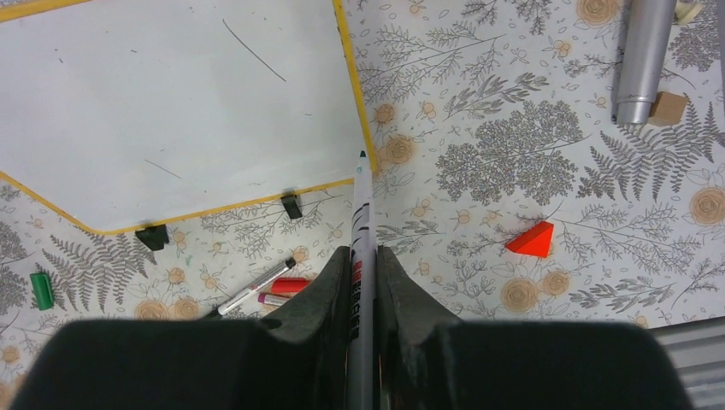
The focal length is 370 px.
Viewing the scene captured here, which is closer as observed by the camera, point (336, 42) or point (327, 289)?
point (327, 289)

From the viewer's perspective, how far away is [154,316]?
1.349 feet

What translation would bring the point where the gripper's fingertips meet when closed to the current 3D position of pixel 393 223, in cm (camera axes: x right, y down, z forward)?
(3.0, -0.3, 24.2)

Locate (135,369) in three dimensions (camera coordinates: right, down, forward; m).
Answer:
(-0.020, 0.014, 0.031)

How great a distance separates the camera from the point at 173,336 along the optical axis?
1.30 inches

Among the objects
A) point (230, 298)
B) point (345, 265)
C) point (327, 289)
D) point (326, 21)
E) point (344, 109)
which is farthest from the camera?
point (230, 298)

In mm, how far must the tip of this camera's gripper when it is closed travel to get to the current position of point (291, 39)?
162

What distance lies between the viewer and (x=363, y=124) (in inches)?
12.08

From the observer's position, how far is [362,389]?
93 mm

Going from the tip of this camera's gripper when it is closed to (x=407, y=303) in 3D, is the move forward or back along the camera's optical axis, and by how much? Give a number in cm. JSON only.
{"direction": "back", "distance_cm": 6.0}

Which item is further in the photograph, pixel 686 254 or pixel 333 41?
pixel 686 254

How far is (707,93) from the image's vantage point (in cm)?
36.7

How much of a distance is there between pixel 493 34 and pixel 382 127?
0.143 m

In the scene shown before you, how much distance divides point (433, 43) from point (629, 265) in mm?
312

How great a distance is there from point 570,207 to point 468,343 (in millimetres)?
408

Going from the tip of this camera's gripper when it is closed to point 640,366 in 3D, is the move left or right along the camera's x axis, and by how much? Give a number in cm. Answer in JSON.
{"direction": "right", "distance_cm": 2.4}

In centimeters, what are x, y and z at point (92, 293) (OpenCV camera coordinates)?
(-30.6, 9.4, 40.9)

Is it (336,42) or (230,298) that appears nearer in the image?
(336,42)

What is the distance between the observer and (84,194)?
0.326 m

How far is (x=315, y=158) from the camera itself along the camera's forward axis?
0.331 meters

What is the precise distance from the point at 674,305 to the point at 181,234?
538mm

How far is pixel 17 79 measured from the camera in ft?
0.765

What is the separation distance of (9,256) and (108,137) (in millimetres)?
257

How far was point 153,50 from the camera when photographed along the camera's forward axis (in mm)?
230

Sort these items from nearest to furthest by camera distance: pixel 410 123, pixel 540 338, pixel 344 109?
pixel 540 338 → pixel 344 109 → pixel 410 123

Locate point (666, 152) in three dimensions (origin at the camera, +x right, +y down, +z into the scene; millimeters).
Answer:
(309, -58, 375)

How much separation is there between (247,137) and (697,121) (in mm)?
439
